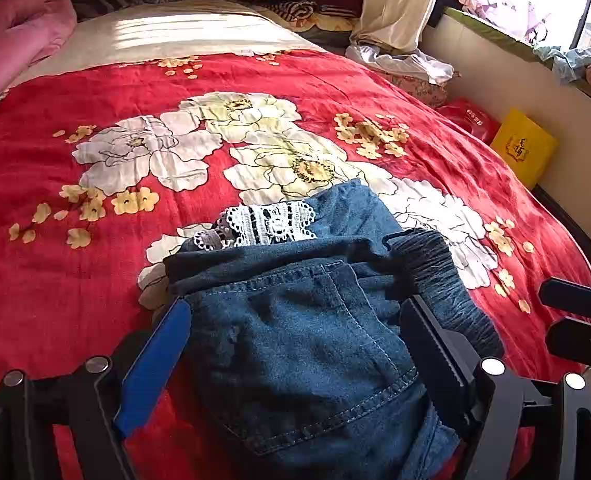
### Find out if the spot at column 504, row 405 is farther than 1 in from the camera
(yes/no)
yes

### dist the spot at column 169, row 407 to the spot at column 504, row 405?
16.5 cm

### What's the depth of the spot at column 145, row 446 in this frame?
13.6 cm

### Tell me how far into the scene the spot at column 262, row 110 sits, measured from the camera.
39.7 cm

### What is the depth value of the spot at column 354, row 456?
11.8 cm

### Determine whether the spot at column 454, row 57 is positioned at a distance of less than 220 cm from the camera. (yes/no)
yes

